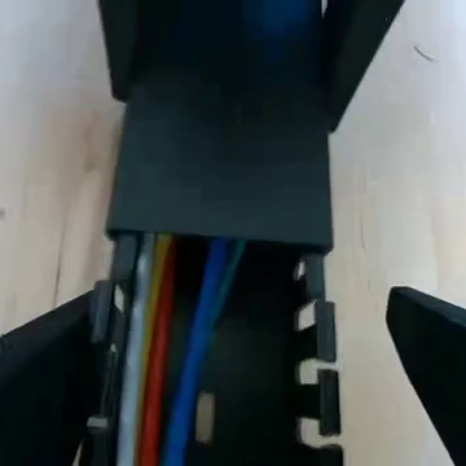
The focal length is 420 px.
<question>What about the bar seen at [220, 168], within 20 mm of the jaw tips? Reply YES or NO.</question>
<answer>NO</answer>
